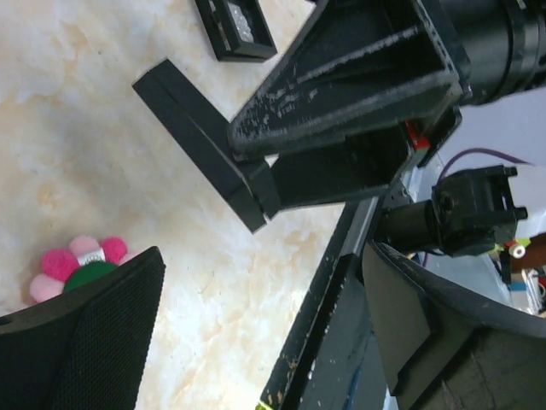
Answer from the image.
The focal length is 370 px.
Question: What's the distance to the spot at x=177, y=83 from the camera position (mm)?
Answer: 151 millimeters.

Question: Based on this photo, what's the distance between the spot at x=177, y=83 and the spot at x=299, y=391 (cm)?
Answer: 27.4 centimeters.

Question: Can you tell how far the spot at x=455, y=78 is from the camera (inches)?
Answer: 4.9 inches.

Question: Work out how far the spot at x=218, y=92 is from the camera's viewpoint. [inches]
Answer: 12.9 inches.

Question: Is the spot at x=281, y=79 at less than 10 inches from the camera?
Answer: Yes.

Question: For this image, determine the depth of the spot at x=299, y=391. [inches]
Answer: 12.4 inches.

